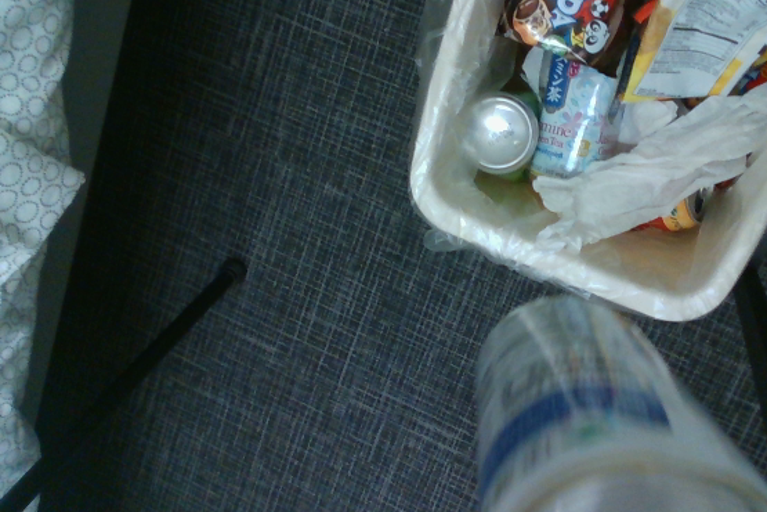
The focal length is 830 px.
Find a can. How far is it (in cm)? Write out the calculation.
Location: (499, 129)
Edge pixels: (498, 92), (498, 175)
Apparent size = 175 - 92 = 83 px
Real size: about 5.6 cm
Depth = focal length * real size / apparent size = 830 * 5.6 / 83 = 56.0 cm
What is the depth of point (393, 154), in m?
0.955
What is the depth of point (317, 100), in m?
0.966
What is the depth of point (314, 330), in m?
1.017
